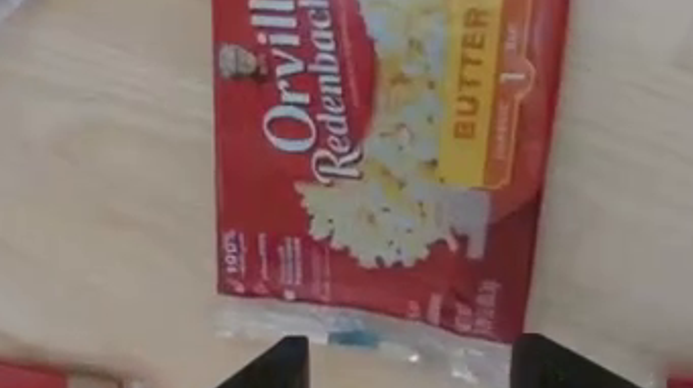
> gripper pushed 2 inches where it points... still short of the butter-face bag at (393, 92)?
Yes.
